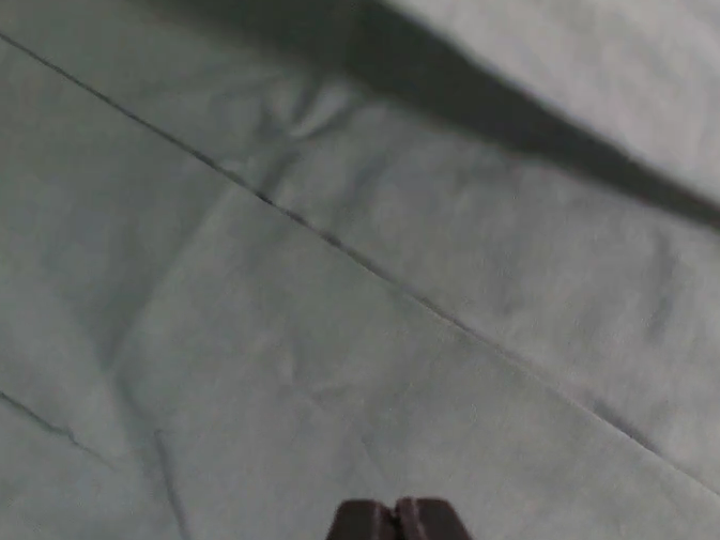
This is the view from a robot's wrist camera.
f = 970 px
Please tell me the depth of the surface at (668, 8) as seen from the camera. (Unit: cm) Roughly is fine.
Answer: 34 cm
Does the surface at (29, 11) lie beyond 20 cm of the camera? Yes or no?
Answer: yes
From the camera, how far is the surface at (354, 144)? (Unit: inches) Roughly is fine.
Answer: 13 in
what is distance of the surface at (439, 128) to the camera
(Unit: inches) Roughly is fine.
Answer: 13 in
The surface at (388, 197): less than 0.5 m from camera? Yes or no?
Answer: yes
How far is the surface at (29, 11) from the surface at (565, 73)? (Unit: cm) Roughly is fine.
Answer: 19 cm
